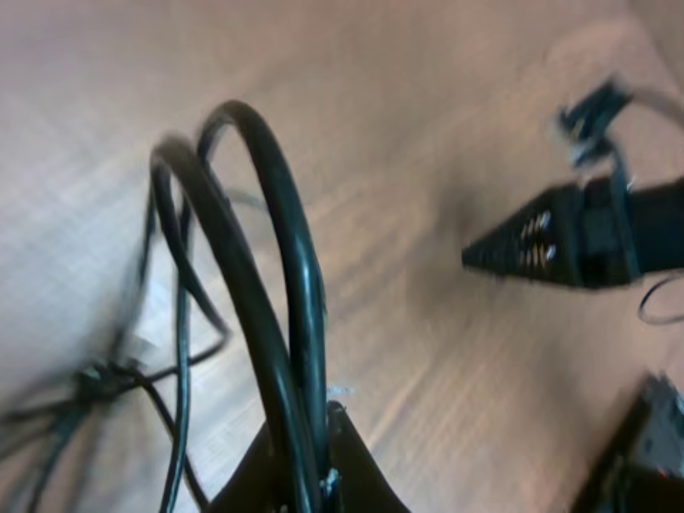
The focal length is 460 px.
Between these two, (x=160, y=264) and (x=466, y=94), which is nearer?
(x=160, y=264)

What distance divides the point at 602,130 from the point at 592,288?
0.104 metres

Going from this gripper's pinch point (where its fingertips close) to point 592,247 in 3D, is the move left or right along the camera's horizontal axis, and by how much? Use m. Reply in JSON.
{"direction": "right", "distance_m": 0.152}

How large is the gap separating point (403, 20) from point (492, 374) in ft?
1.163

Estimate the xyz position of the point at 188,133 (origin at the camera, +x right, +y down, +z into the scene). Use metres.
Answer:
(-0.113, -0.091, 0.335)

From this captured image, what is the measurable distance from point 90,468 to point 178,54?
29.1 cm

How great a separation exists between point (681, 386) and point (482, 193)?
361 mm

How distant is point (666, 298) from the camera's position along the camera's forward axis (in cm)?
59.4

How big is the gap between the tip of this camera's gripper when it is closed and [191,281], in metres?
0.240

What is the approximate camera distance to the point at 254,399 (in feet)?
1.056

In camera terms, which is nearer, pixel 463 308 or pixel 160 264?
pixel 160 264

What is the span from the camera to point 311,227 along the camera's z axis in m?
0.370

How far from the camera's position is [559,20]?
1.964 feet

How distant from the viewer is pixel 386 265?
399 millimetres

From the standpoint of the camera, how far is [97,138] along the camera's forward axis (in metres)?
0.304

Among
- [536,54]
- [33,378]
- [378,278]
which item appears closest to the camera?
[33,378]

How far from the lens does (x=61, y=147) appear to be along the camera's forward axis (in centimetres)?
29.2

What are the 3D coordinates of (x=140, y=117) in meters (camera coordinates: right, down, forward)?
(-0.144, -0.099, 0.321)

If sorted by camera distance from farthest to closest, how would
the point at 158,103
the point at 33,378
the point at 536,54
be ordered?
the point at 536,54 > the point at 158,103 > the point at 33,378

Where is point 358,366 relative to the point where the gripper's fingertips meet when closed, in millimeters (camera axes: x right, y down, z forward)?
(19, 53, 272)

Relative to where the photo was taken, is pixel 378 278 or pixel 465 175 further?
pixel 465 175

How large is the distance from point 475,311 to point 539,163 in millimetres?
200

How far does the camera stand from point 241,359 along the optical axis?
32.3 centimetres

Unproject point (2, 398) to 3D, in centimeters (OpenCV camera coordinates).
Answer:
(-19.5, 8.1, 25.2)

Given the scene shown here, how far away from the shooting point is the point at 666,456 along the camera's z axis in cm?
48.7

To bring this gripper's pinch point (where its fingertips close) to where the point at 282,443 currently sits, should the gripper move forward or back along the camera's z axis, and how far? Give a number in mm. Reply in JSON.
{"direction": "back", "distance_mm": 22}

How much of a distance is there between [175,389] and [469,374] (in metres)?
0.255
